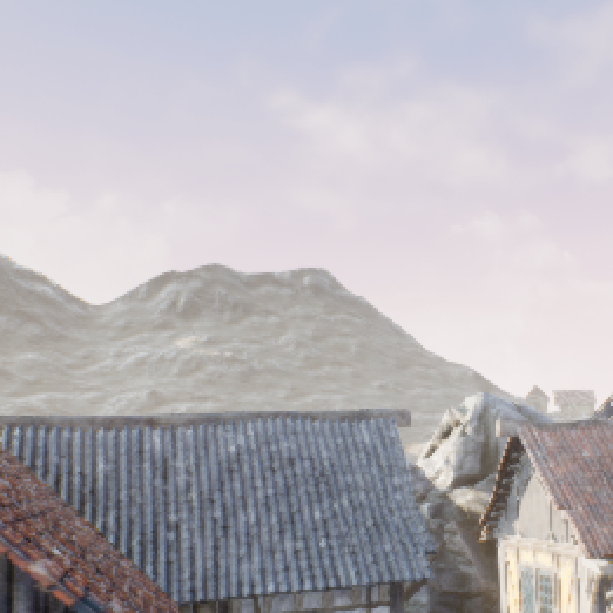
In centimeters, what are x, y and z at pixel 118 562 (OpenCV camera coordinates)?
(-252, 360, 1059)

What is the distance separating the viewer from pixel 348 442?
578 inches

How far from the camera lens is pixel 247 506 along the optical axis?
13.2 m

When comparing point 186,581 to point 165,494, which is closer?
point 186,581

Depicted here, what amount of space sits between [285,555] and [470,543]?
1158 cm

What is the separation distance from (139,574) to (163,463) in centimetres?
281

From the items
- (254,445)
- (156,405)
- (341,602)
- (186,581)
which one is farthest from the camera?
(156,405)

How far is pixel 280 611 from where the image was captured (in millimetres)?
12630

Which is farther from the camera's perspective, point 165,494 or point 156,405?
point 156,405

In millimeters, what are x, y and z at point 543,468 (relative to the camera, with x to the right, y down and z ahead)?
(5255, 3628, 15687)

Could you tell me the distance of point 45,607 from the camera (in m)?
6.99

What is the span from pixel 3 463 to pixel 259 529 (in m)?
4.07

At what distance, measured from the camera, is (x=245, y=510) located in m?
13.1

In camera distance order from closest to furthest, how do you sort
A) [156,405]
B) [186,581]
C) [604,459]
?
[186,581], [604,459], [156,405]

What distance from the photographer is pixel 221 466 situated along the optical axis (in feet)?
45.5

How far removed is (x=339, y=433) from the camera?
48.6ft

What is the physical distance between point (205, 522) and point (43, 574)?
660 cm

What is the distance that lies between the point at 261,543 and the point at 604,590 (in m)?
7.31

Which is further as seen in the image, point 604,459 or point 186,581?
point 604,459

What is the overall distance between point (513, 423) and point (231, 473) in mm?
6791

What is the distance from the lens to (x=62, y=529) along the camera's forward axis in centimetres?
921

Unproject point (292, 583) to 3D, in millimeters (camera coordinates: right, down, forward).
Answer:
(-210, 4585, 12009)

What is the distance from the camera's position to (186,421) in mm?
14562
